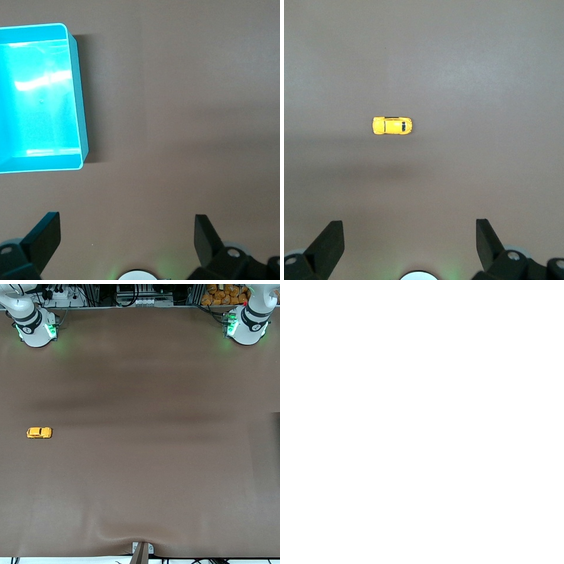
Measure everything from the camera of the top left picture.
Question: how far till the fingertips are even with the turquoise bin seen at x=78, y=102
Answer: Around 393 mm forward.

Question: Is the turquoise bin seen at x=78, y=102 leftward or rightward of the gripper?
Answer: From what I can see, left.

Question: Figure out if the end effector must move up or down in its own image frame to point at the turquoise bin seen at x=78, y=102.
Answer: Nudge it up.

